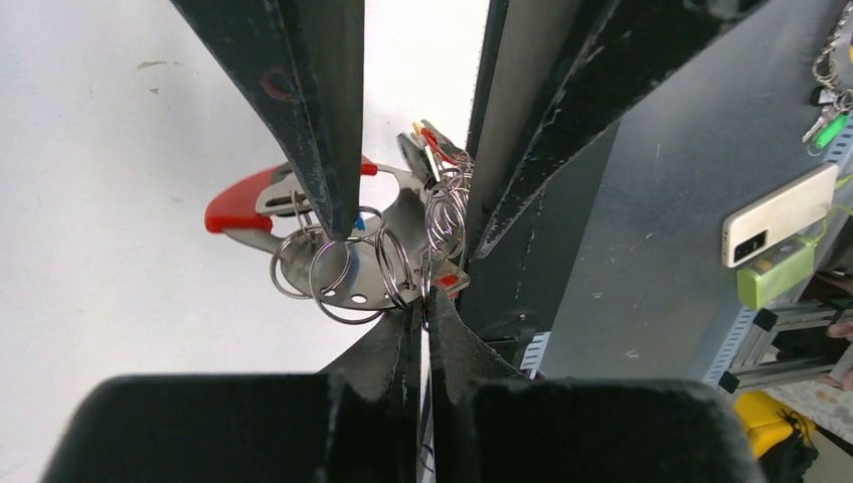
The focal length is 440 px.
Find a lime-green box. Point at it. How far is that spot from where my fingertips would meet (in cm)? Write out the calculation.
Where the fingertips would meet: pixel (427, 299), depth ≈ 14.9 cm
Lime-green box: pixel (775, 274), depth ≈ 57.8 cm
Ahead = object depth − fingertip depth = 57.8 − 14.9 = 42.9 cm
Right of the fingertips ≈ 46.1 cm
Down from the fingertips ≈ 2.0 cm
Distance = √(ahead² + right² + down²) = √(42.9² + 46.1² + 2.0²) = 63.0 cm
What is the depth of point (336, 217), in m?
0.094
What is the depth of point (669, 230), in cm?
50.9
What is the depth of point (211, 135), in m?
0.312
